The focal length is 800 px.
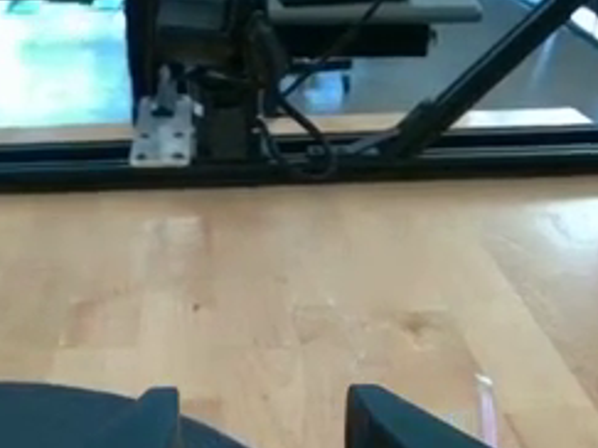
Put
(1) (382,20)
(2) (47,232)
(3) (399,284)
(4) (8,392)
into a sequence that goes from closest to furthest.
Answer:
(4) (8,392)
(3) (399,284)
(2) (47,232)
(1) (382,20)

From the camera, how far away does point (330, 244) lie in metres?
0.574

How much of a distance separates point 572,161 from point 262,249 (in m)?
0.291

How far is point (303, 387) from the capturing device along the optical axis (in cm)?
42.3

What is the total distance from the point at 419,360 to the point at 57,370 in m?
0.200

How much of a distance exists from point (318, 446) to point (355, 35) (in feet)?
2.269

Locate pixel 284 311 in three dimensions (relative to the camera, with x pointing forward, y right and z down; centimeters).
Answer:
(49.2, -1.1, 5.4)

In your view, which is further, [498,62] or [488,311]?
[498,62]

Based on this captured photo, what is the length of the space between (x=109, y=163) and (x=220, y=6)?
0.518 ft

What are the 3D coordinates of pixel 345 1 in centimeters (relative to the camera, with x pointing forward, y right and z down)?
(98.7, 5.1, -26.5)

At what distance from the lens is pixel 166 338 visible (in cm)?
45.9

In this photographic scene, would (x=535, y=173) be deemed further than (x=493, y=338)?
Yes

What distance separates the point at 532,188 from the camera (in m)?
0.672

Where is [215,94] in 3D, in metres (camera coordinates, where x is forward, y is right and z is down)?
(0.664, -0.071, -0.106)

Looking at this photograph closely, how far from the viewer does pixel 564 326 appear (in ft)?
1.596

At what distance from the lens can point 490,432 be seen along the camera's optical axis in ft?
1.296

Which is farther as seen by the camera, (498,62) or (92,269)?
(498,62)

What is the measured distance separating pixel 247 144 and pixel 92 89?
2.719 m

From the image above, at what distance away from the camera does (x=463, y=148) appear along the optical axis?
69.8 centimetres

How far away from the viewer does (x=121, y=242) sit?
1.870 feet

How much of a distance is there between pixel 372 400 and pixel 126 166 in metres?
0.577

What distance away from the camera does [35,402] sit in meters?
0.393

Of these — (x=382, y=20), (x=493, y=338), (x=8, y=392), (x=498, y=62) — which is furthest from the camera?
(x=382, y=20)
